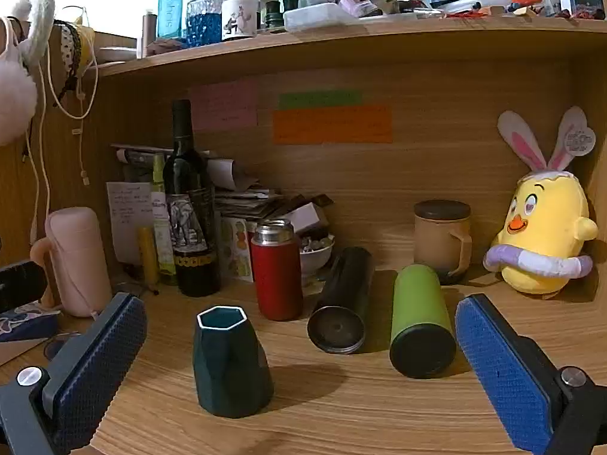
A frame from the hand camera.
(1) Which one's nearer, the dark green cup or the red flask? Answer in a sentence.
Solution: The dark green cup sits closer.
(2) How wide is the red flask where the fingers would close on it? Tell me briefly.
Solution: About 6.1 cm, judging by the image.
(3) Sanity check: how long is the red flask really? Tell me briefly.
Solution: Somewhere around 13.4 cm.
